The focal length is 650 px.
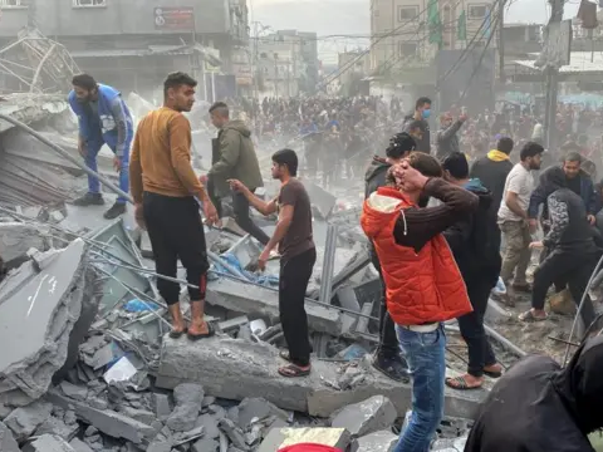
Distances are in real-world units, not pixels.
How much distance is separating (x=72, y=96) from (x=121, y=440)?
13.0 feet

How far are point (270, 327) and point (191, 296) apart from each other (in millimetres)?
1254

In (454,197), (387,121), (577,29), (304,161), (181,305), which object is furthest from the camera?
(577,29)

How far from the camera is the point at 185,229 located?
4338 mm

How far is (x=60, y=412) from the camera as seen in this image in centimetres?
398

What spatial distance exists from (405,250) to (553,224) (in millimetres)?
2991

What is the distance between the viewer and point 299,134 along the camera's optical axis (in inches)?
781

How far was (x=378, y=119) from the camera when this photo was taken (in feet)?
70.6

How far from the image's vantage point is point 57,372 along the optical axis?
4.27m

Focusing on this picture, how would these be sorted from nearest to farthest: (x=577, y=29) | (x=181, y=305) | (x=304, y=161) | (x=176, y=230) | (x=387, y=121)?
1. (x=176, y=230)
2. (x=181, y=305)
3. (x=304, y=161)
4. (x=387, y=121)
5. (x=577, y=29)

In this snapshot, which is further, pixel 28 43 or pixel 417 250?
pixel 28 43

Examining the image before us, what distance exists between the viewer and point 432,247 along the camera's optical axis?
3338 millimetres

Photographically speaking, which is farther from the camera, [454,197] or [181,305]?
[181,305]

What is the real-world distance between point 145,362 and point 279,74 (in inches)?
1729

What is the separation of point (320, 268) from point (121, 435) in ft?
11.4

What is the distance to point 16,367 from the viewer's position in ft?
12.3

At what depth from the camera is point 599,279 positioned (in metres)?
6.81

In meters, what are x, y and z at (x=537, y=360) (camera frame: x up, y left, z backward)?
(-0.41, -0.71, -1.94)

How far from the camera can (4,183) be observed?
8.19 meters

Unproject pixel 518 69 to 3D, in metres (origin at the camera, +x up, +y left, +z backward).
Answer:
(5.71, -7.92, -23.56)

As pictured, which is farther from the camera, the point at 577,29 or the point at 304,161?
the point at 577,29

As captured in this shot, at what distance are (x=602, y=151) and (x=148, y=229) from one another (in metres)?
14.1

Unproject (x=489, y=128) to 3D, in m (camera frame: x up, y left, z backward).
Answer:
(2.89, -5.57, -19.14)
